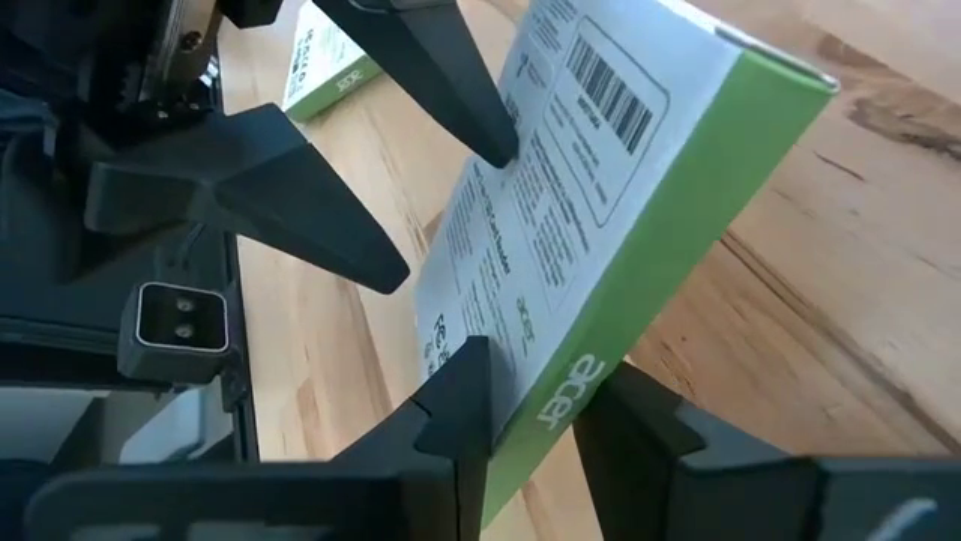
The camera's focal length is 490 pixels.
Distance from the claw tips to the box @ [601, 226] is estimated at 2 inches.
